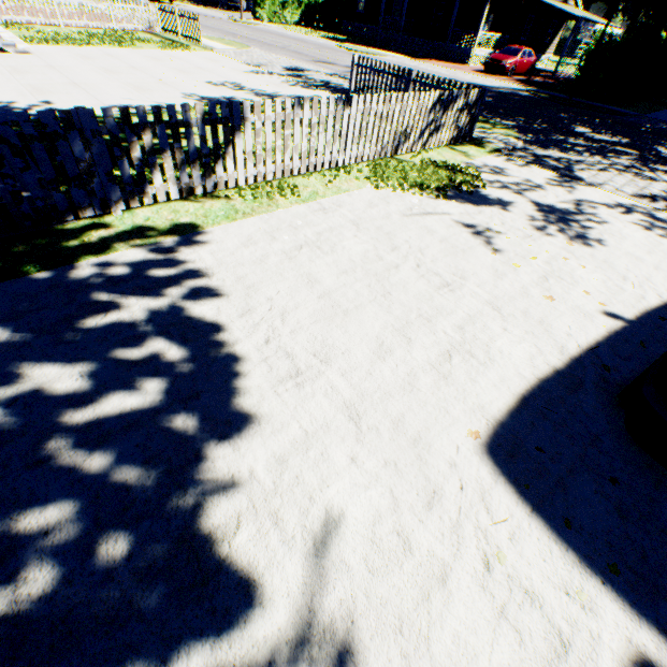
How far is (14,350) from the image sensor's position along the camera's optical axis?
304 cm

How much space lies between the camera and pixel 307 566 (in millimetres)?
2140

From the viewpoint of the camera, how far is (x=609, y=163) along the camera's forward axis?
9.89 meters

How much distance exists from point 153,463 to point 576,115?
21094 millimetres

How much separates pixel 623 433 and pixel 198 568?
3.65 m

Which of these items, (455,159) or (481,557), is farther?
(455,159)

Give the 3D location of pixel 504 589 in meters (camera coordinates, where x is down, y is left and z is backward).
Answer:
(1.60, -1.07, -2.17)

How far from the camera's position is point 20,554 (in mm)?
2025

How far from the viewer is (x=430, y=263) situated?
488cm

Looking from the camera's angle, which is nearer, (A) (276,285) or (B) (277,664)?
(B) (277,664)

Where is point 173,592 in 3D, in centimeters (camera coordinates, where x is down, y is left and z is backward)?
(148, 92, -198)

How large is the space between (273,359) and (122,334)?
4.81 feet

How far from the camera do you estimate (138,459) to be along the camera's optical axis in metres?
2.49

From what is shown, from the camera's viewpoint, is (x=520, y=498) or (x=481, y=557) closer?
(x=481, y=557)

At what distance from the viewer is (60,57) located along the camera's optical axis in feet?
39.8

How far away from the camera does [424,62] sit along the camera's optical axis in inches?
986

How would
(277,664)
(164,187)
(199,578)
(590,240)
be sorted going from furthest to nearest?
(590,240) > (164,187) > (199,578) > (277,664)

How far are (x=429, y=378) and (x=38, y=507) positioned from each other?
3.11m

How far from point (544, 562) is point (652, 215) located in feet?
27.7

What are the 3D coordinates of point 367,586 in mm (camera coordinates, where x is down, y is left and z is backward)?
(1537, -209, -2102)

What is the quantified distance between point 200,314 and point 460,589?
3.20 m

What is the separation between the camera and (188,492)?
2.37m

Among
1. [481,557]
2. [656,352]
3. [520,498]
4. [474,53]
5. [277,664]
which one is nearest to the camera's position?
[277,664]
